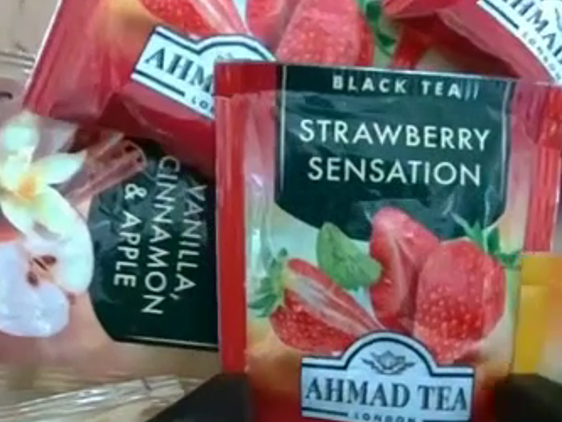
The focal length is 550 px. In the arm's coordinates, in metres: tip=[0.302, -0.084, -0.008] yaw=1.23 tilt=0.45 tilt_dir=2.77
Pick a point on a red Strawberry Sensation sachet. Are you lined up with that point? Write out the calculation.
Red Strawberry Sensation sachet: pixel (395, 238)
Spot straight below the gripper: (375, 384)
Offset right in the picture ≈ 0.001 m
Offset up in the picture ≈ 0.025 m
Picture right, in the arm's axes = (cos(yaw), sin(yaw)) = (cos(1.23), sin(1.23)) = (0.334, 0.942)
Picture up, in the arm's axes = (-sin(yaw), cos(yaw)) = (-0.942, 0.334)
Move = offset right · picture right + offset up · picture up = 0.001 · (0.334, 0.942) + 0.025 · (-0.942, 0.334) = (-0.023, 0.009) m
Goal = tip + move = (0.302, -0.084) + (-0.023, 0.009) = (0.279, -0.075) m
Distance to move = √((-0.023)² + 0.009²) = 0.025 m
Lined up (within 0.02 m)? 0.025 ≥ 0.02, so no
